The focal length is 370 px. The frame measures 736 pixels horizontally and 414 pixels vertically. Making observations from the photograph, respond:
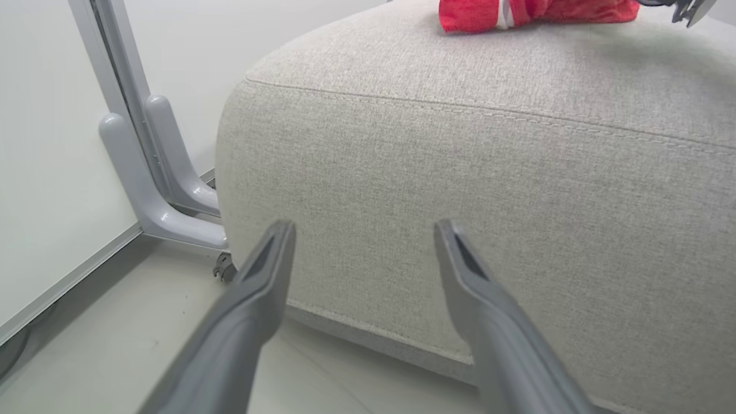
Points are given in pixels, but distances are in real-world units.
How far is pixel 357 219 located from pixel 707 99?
23.8 cm

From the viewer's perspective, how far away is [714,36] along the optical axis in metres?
0.268

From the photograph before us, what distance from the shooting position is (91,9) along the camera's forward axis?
16.86 inches

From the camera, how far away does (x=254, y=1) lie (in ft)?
2.280

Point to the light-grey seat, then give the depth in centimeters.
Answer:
(531, 209), 22.7 centimeters

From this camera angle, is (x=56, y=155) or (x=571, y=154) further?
(x=56, y=155)

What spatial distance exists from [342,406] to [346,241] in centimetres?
23.1

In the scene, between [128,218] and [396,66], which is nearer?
[396,66]

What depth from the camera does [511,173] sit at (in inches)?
8.93

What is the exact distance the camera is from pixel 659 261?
0.683 ft

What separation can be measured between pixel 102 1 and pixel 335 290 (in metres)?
0.458

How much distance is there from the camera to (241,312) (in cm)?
7.6

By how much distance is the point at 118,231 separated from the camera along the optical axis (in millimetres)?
532

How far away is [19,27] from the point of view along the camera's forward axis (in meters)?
0.364

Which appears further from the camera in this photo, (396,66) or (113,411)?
(113,411)

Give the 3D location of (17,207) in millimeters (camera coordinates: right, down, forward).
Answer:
(-394, 1, 400)

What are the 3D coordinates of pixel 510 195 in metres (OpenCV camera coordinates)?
(0.092, -0.007, 0.230)

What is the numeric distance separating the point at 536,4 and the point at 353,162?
18.7 centimetres
